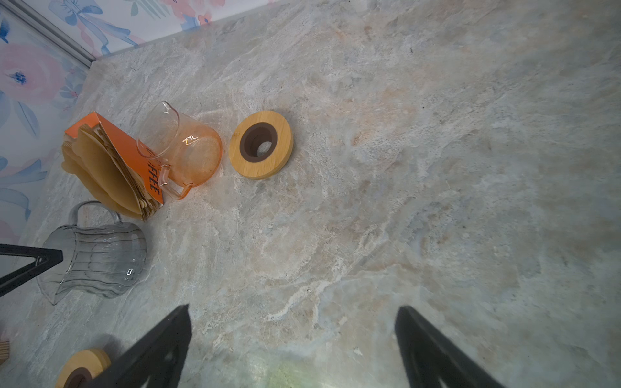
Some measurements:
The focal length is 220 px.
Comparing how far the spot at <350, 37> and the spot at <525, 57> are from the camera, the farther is the spot at <350, 37>.
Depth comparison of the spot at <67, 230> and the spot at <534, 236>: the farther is the spot at <67, 230>.
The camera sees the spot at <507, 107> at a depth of twenty-five centimetres.
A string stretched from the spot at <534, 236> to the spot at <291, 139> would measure twenty-eight centimetres.
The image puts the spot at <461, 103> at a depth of twenty-seven centimetres.
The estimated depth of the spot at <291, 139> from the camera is thirty centimetres.
